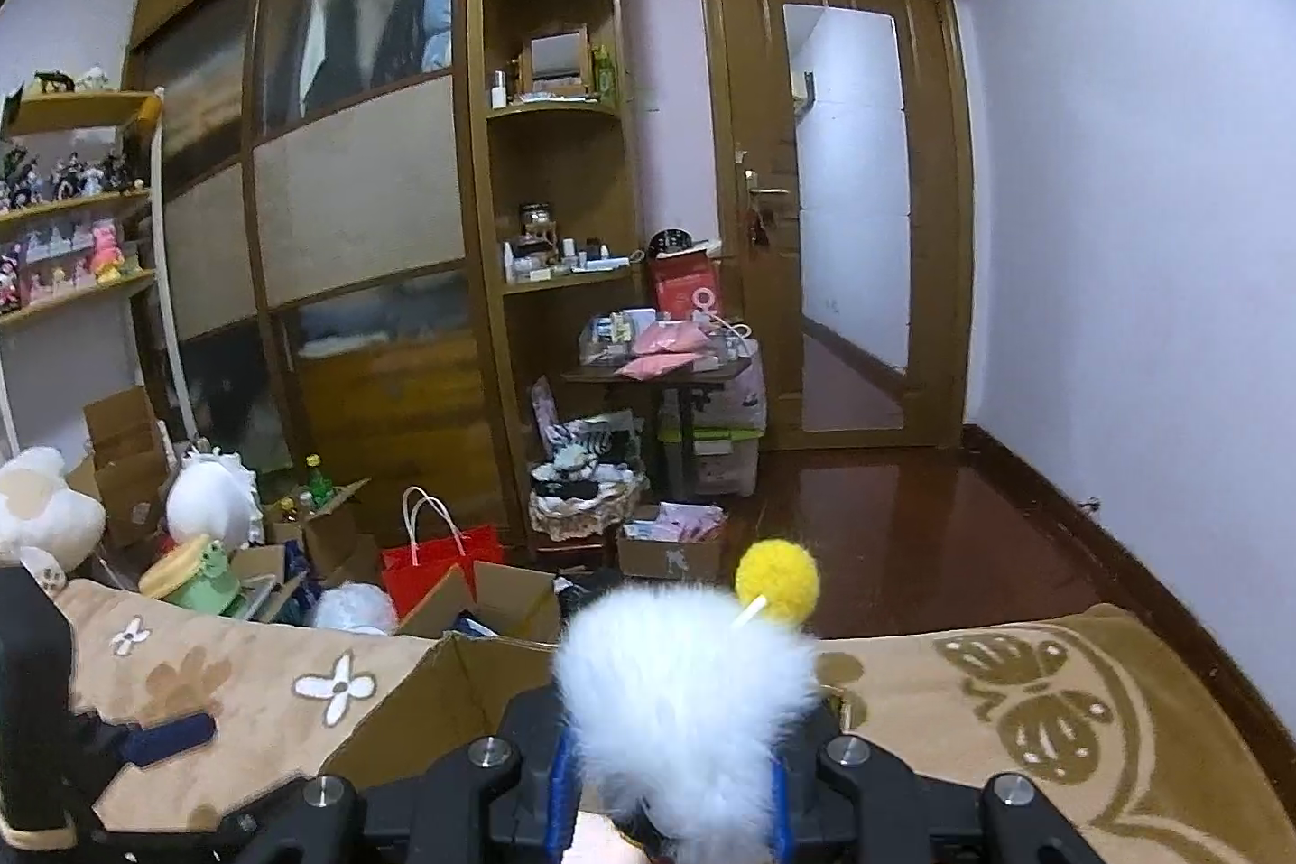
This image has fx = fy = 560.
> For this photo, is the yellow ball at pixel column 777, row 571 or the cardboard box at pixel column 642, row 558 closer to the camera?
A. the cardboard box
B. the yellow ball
B. the yellow ball
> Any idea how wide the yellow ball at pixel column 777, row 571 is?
1.6 centimetres
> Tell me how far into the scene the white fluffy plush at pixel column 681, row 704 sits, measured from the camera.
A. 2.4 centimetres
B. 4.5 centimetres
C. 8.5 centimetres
C. 8.5 centimetres
